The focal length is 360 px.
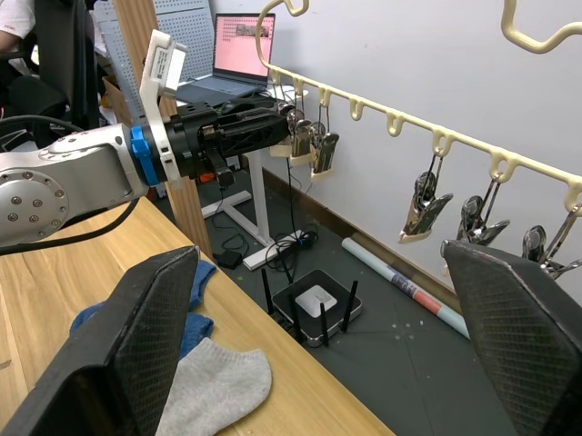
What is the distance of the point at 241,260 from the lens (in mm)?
1326

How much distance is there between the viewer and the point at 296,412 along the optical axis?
13.72 inches

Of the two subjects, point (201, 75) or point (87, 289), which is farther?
point (201, 75)

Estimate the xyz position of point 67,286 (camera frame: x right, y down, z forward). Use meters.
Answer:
(-0.323, 0.103, 0.509)

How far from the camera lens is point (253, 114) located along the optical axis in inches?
11.68

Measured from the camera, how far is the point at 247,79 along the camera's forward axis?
121.3 cm

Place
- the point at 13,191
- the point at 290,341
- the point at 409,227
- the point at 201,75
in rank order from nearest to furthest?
1. the point at 13,191
2. the point at 409,227
3. the point at 290,341
4. the point at 201,75

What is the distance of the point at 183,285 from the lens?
0.302ft

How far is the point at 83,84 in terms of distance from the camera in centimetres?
105.4

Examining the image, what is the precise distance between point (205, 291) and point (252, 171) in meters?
0.764

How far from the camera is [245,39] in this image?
1.185 meters

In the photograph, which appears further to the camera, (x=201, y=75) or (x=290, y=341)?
(x=201, y=75)

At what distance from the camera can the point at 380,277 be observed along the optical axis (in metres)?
1.247

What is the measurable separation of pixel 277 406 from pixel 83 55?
3.622 feet

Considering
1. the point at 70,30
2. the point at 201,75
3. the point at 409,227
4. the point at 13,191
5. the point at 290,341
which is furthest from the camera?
the point at 201,75

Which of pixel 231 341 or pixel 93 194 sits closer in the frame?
pixel 93 194

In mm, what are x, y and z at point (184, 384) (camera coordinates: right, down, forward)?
(-110, 175, 365)

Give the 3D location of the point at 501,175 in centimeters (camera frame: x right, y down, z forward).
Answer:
(14.7, -2.8, 24.5)

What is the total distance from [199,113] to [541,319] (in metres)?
0.266

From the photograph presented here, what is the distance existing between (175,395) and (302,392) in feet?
0.421

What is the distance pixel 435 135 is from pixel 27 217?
298 millimetres

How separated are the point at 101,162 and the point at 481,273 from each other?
0.836 ft

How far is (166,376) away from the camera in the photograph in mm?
79
